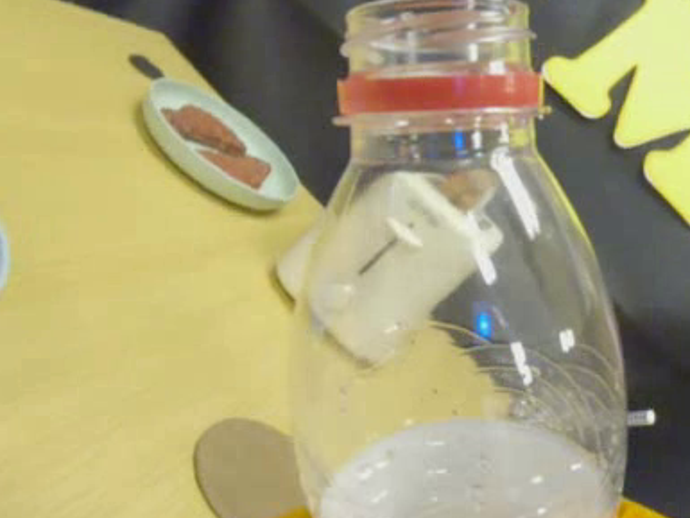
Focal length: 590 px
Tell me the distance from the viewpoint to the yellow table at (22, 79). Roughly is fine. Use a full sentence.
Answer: The image puts the yellow table at (22, 79) at a depth of 22 in.
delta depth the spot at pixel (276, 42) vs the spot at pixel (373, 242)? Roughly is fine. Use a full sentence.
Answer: In this image, the spot at pixel (276, 42) is behind the spot at pixel (373, 242) by roughly 31 in.
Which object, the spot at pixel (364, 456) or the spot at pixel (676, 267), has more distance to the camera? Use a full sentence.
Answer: Between the spot at pixel (364, 456) and the spot at pixel (676, 267), the one lying at greater depth is the spot at pixel (676, 267).
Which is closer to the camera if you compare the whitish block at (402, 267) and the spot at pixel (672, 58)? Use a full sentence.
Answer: Of the whitish block at (402, 267) and the spot at pixel (672, 58), the camera is closer to the whitish block at (402, 267).
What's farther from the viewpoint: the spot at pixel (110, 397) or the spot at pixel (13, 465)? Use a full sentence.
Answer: Ranking the spot at pixel (110, 397) and the spot at pixel (13, 465) by depth, the farther comes out as the spot at pixel (110, 397).
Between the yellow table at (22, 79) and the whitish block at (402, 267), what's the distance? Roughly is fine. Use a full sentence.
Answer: The whitish block at (402, 267) lies at a distance from the yellow table at (22, 79) of about 25 in.
